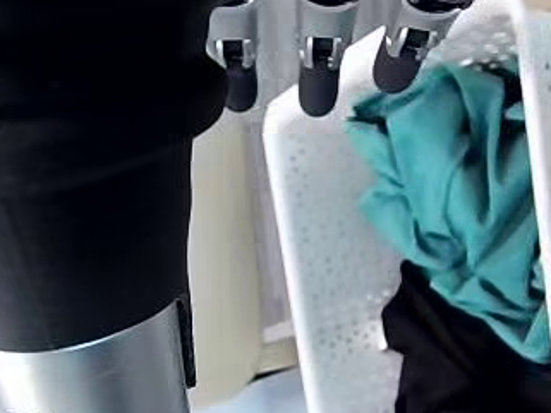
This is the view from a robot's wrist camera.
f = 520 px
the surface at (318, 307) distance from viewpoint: 421 millimetres
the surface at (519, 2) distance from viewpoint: 205 millimetres
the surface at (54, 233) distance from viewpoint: 49 millimetres
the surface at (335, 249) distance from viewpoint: 420 millimetres
